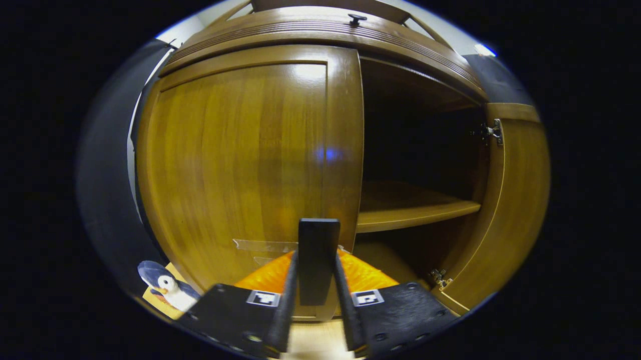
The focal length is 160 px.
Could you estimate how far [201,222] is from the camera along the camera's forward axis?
139mm

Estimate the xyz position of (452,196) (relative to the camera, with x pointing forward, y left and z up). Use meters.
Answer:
(0.243, -0.274, -0.033)

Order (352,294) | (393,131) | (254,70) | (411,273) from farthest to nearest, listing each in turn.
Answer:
(393,131), (411,273), (254,70), (352,294)

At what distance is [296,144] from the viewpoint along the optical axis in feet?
0.434

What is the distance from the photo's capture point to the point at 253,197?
13.9 cm

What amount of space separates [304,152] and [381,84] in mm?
195

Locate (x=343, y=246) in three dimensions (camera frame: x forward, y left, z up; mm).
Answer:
(148, -25, -74)

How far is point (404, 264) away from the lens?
383 mm

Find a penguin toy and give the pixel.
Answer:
[168,287]

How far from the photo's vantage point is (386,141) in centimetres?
45.6

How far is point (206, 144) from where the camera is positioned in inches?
4.83

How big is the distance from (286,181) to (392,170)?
0.421m

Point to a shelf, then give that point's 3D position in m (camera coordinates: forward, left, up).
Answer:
[410,212], at (0.180, -0.119, -0.045)

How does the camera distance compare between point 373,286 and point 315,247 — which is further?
point 315,247

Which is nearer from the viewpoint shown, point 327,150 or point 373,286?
point 373,286

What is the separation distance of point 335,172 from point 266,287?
4.50 inches

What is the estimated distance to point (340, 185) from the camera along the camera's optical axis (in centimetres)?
14.1

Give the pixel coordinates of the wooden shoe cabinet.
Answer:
[325,35]

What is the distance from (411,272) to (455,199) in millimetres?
286

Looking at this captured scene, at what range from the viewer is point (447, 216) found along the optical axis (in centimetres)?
16.6
